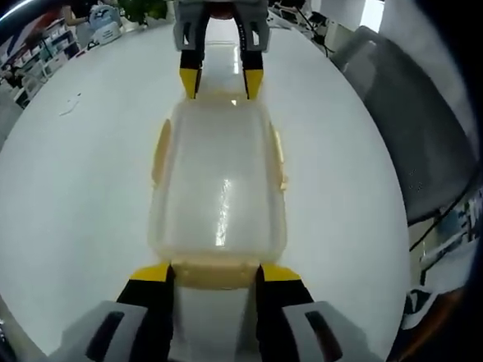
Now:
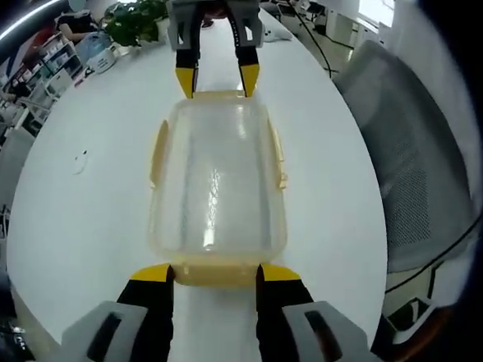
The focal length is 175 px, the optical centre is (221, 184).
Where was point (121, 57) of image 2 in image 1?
[127, 32]
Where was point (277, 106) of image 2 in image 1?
[278, 61]
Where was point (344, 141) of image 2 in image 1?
[344, 94]
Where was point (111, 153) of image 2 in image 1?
[107, 90]
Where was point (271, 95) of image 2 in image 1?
[273, 55]
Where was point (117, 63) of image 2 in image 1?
[122, 37]
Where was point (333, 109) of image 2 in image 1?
[330, 73]
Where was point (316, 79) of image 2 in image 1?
[314, 54]
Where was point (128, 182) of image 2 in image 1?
[121, 107]
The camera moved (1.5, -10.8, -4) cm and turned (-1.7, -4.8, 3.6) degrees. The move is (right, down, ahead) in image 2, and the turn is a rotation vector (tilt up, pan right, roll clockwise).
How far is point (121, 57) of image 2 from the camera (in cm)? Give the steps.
In image 1: (127, 32)
Lens distortion: too large to triangulate
Depth by eye: about 55.3 cm
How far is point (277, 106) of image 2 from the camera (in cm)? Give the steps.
In image 1: (278, 61)
Lens distortion: too large to triangulate
Depth by eye: about 28.5 cm
